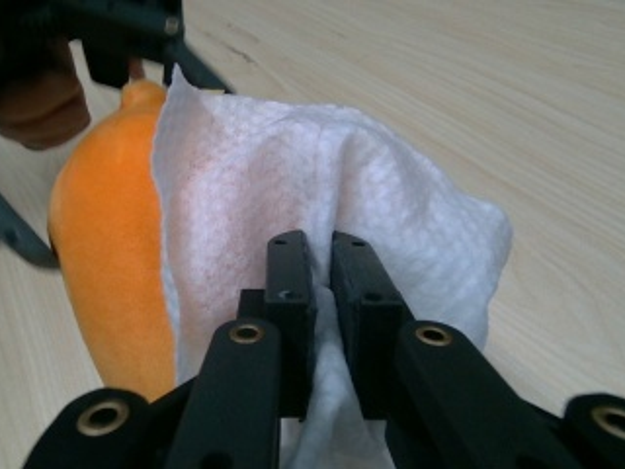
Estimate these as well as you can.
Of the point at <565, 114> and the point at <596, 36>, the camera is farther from the point at <596, 36>.
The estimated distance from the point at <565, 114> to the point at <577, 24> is 12cm.
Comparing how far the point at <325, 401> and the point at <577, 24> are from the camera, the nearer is the point at <325, 401>.
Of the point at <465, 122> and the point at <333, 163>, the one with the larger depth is the point at <465, 122>.
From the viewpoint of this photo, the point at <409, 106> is 31cm away.
